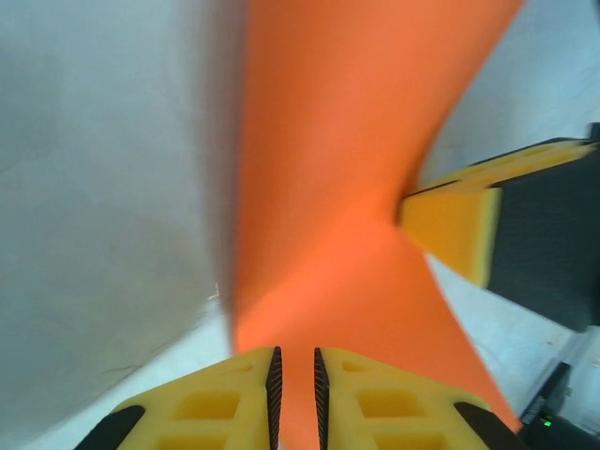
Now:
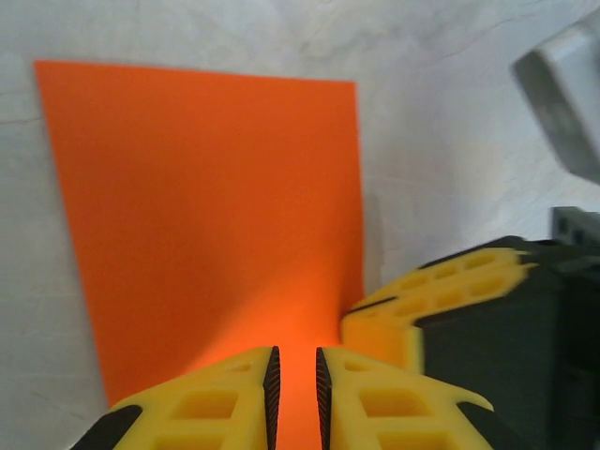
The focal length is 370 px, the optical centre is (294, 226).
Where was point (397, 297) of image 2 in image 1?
[455, 181]
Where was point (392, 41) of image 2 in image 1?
out of view
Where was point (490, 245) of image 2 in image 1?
[547, 140]
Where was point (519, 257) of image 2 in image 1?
[582, 142]
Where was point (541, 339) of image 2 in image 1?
out of view
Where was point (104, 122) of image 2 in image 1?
out of view
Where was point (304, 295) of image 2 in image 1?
[371, 169]
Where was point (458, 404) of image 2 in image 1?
on the gripper
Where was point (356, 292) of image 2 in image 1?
[412, 179]
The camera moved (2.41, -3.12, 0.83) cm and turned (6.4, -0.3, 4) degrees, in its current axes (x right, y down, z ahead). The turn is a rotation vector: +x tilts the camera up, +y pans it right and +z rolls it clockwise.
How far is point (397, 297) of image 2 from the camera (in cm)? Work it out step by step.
In image 1: (455, 181)
Lens distortion: small
Without the rotation = (455, 181) rotated by (-6.4, 0.3, -4) degrees = (454, 211)
Disparity in y = 211 - 297 = -86 px
Pixels from centre = 211 - 226 = -15 px
Depth = (focal length × move down - pixels from centre × move ahead) / disparity = (370 × (-3.12) - (-15) × 0.83) / (-86) = (-1154.4 - (-12.45)) / (-86) = -1141.95 / (-86) = 13.3 cm
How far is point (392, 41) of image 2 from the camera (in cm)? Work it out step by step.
In image 1: out of view, so can't triangulate
Depth by eye ≈ 14.1 cm
